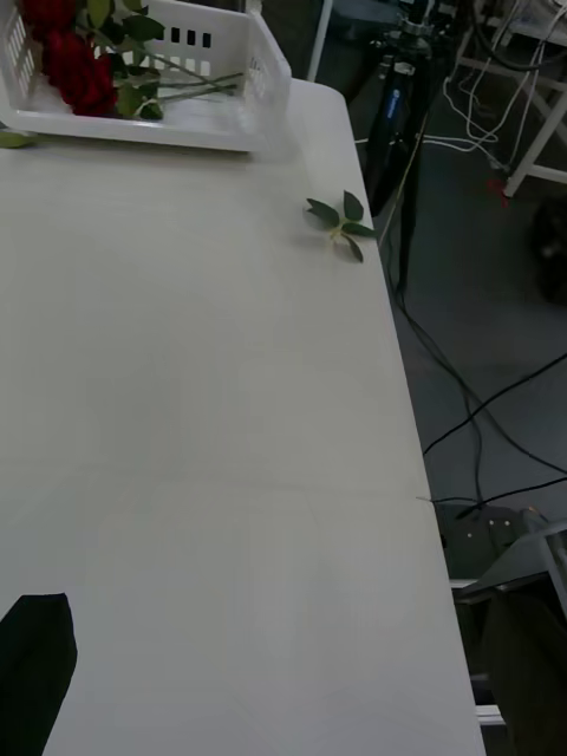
**Please estimate the real-world length of the deep red bloom at (73, 66), taking its longest visible dimension. Tell me briefly.**
That's around 5.1 inches.

**Quick check: width of the deep red bloom at (73, 66)? Tell me briefly.**
2.9 inches

